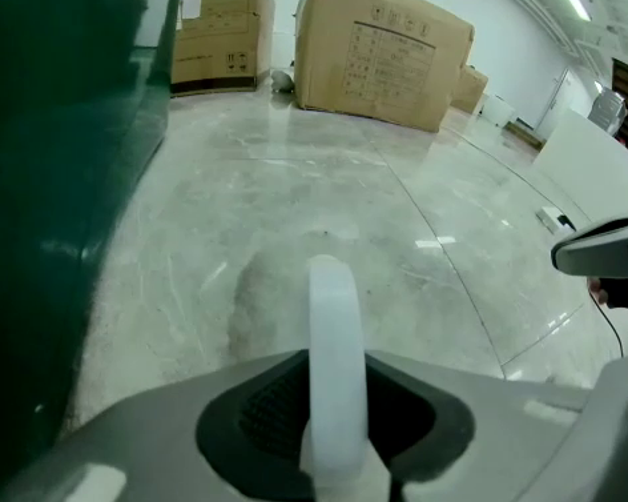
Distance from the spot at pixel (315, 244) to the floor at (341, 189)?
about 5 inches
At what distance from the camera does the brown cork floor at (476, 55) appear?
not visible
How much distance separates the camera from the spot at pixel (185, 96)?
about 28 inches
